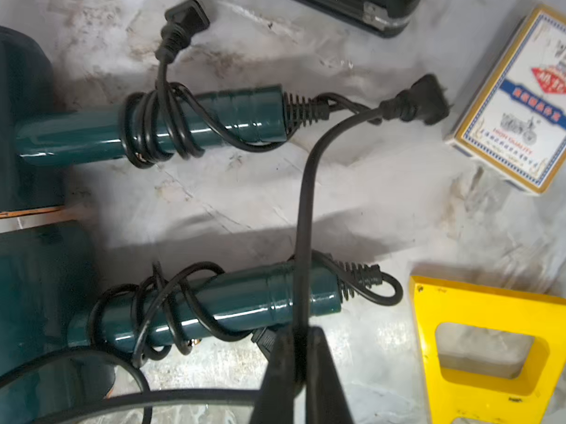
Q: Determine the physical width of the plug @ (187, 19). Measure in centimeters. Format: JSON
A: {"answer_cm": 2.5}
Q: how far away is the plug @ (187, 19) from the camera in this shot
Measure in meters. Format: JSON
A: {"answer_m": 0.199}
